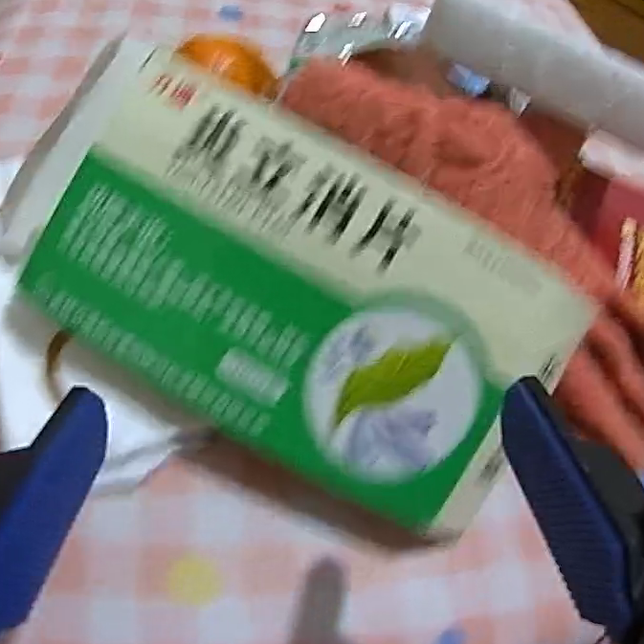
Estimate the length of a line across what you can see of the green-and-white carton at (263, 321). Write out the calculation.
Physical size ≈ 8.4 cm
Endpoints: (206, 423), (360, 152)
Size in the image = √((360 − 206)² + (423 − 152)²) = 312 px
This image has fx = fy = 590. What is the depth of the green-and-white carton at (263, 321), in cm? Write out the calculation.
Depth = focal length × physical size ÷ size in the image = 590 × 8.4 ÷ 312 = 15.9 cm
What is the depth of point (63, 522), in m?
0.088
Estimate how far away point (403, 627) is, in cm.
14.3
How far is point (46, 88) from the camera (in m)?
0.248
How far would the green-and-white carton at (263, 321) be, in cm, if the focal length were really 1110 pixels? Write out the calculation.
Depth = focal length × physical size ÷ size in the image = 1110 × 8.4 ÷ 312 = 29.9 cm
